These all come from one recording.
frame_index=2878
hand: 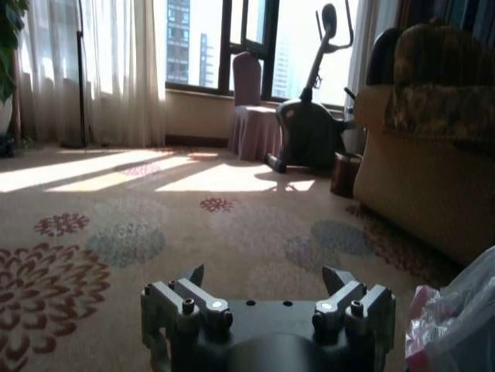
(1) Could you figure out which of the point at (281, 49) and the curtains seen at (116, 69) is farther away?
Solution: the point at (281, 49)
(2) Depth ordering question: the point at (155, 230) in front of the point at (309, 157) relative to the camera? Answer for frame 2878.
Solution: yes
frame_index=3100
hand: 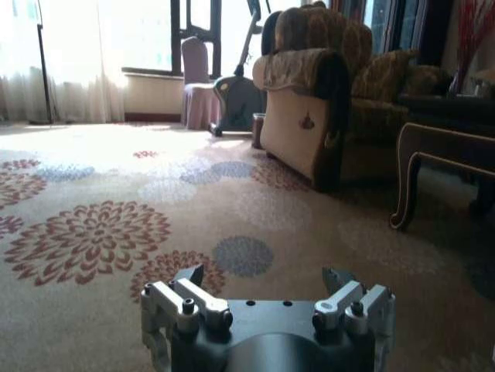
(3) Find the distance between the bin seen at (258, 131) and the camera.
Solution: about 2.57 meters
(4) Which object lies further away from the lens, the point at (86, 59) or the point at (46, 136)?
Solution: the point at (86, 59)
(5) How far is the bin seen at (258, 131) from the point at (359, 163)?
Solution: about 1.12 meters
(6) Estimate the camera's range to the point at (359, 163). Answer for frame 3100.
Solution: about 1.73 meters
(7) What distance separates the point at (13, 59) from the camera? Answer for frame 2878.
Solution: about 1.90 meters
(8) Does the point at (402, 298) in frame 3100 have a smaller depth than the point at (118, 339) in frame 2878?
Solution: no
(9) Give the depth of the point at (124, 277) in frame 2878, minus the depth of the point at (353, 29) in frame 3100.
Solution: -1.26 meters
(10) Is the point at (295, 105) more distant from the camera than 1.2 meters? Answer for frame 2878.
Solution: yes
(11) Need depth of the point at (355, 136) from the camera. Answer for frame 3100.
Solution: about 1.64 meters
